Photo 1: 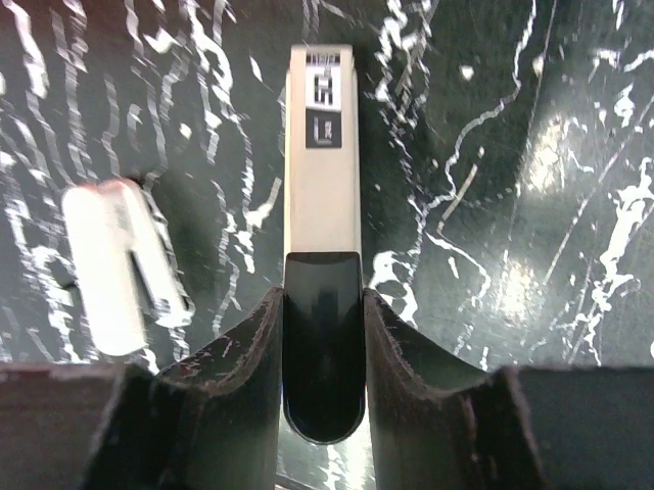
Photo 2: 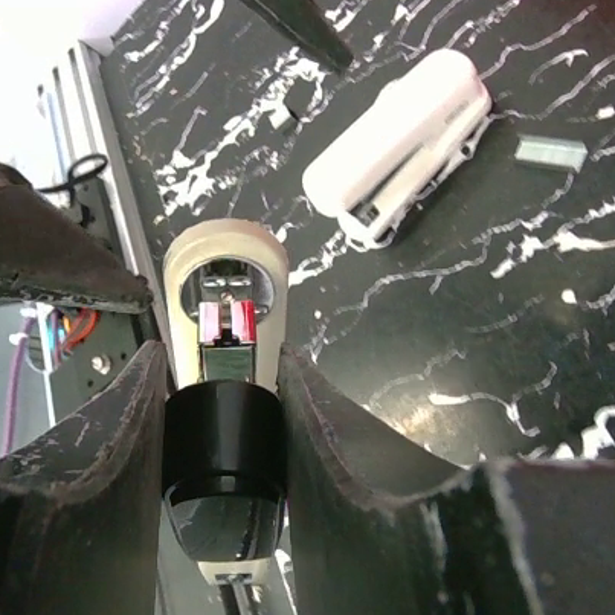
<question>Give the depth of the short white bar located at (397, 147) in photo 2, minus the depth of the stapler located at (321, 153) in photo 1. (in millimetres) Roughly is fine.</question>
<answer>158 mm.</answer>
